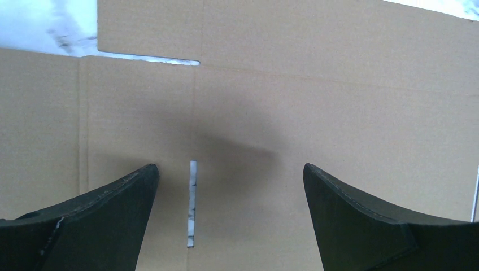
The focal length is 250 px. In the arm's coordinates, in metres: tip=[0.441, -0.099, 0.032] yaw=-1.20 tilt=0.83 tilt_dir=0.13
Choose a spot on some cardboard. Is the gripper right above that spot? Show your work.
Cardboard: at (331, 84)
Going straight down, the gripper lands at: (224, 164)
Gap right in the picture ≈ 0.081 m
Gap up in the picture ≈ 0.056 m
Picture right, in the arm's axes = (cos(yaw), sin(yaw)) = (cos(-1.20), sin(-1.20)) = (0.362, -0.932)
Picture up, in the arm's axes = (-sin(yaw), cos(yaw)) = (0.932, 0.362)
Move = gap right · picture right + gap up · picture up = 0.081 · (0.362, -0.932) + 0.056 · (0.932, 0.362) = (0.082, -0.055) m
Target = tip + move = (0.441, -0.099) + (0.082, -0.055) = (0.523, -0.154) m
Distance to move = √(0.082² + (-0.055)²) = 0.099 m
Lined up (within 0.02 m)? 0.099 ≥ 0.02, so no
